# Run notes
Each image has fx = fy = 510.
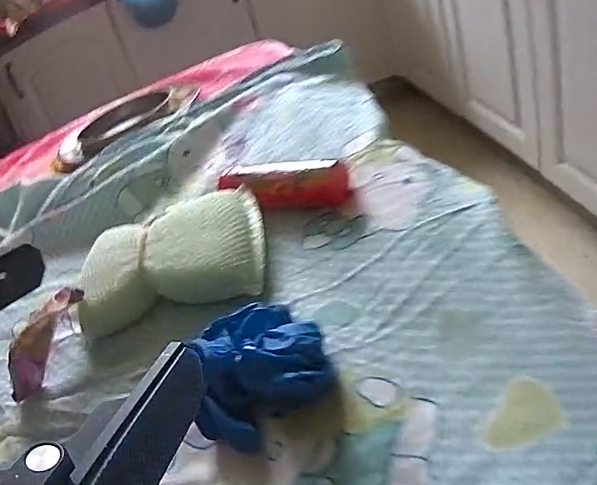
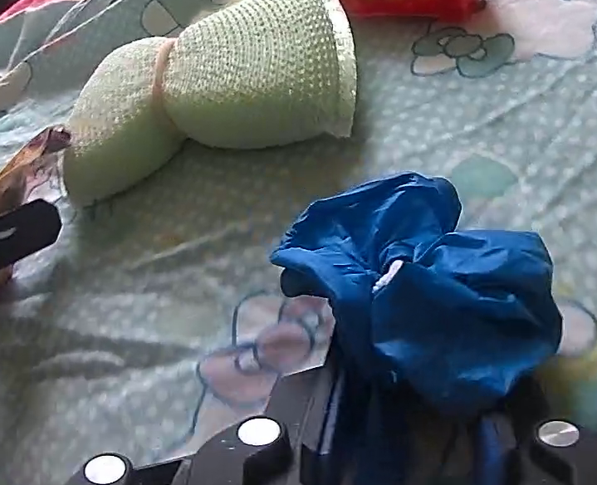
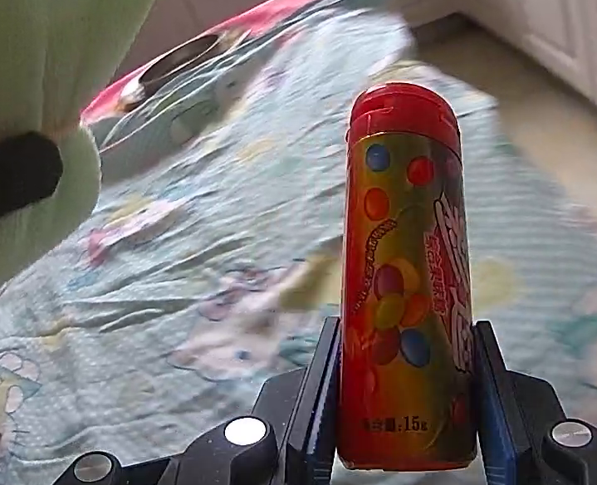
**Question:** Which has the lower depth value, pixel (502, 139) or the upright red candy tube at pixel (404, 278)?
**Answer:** upright red candy tube at pixel (404, 278)

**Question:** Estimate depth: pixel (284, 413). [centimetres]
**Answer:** 8.8

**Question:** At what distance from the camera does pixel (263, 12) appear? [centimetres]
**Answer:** 71.0

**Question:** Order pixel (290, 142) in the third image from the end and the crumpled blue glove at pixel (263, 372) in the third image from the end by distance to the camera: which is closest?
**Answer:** crumpled blue glove at pixel (263, 372) in the third image from the end

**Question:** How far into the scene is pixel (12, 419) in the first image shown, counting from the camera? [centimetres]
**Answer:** 26.7

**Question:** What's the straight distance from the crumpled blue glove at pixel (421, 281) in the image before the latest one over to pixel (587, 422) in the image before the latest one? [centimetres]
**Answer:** 5.4

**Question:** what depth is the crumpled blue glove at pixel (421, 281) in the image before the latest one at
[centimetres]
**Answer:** 9.4

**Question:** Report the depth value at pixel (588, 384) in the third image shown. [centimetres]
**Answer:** 16.4

